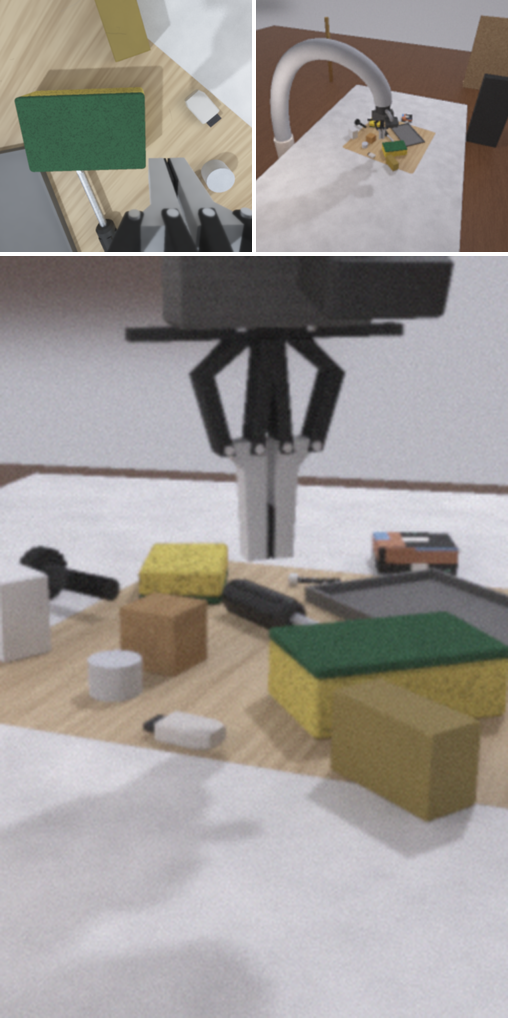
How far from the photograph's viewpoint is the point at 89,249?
0.901ft

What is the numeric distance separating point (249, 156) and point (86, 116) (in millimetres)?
183

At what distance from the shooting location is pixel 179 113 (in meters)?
0.211

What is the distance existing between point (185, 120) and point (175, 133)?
17 millimetres

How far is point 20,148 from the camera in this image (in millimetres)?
224

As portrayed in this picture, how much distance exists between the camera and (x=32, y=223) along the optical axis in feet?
0.854

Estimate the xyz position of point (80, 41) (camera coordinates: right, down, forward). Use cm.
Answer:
(-4.3, -7.9, 19.3)

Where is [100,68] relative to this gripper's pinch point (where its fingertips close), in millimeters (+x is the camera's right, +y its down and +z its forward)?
(-52, -83, 65)

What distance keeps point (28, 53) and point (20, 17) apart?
3.1 cm

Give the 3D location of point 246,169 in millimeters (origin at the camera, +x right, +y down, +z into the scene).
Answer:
(138, 50, 229)

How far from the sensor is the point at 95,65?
199 mm

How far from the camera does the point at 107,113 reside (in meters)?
0.175

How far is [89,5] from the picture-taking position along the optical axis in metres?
0.183

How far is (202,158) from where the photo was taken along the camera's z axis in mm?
226

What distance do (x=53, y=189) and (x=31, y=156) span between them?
2.90 inches

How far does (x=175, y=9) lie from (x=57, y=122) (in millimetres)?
144

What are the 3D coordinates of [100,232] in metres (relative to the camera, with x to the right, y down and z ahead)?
(-0.029, 0.123, 0.237)

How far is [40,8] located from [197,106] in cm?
17.0

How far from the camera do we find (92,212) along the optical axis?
0.256 m
